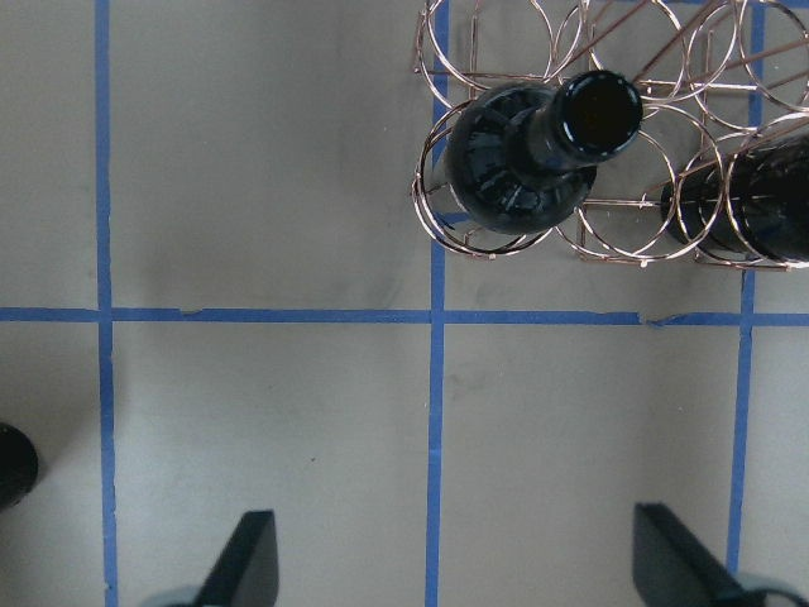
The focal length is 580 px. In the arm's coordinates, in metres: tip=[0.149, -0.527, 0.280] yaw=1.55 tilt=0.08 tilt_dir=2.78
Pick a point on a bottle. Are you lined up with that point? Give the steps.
Bottle: at (526, 146)
Where the gripper would land: (414, 376)
Gap right in the picture ≈ 0.037 m
Gap up in the picture ≈ 0.118 m
Picture right, in the arm's axes = (cos(yaw), sin(yaw)) = (cos(1.55), sin(1.55)) = (0.021, 1.000)
Picture up, in the arm's axes = (-sin(yaw), cos(yaw)) = (-1.000, 0.021)
Move = gap right × picture right + gap up × picture up = 0.037 × (0.021, 1.000) + 0.118 × (-1.000, 0.021) = (-0.117, 0.039) m
New position = tip + move = (0.149, -0.527) + (-0.117, 0.039) = (0.032, -0.488) m
Length of the move = √((-0.117)² + 0.039²) = 0.123 m
Lined up (within 0.02 m)? 0.123 ≥ 0.02, so no
